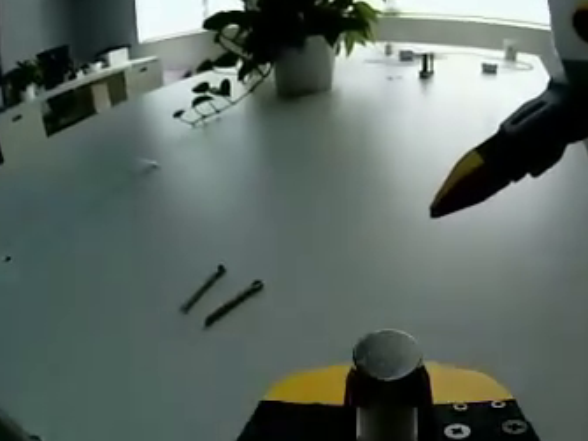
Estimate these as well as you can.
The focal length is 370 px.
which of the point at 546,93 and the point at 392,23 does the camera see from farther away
point at 392,23
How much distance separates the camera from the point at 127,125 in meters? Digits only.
0.76
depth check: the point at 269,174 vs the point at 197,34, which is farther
point at 197,34
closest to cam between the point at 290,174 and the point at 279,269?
point at 279,269
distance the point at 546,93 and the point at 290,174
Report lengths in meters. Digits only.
0.29
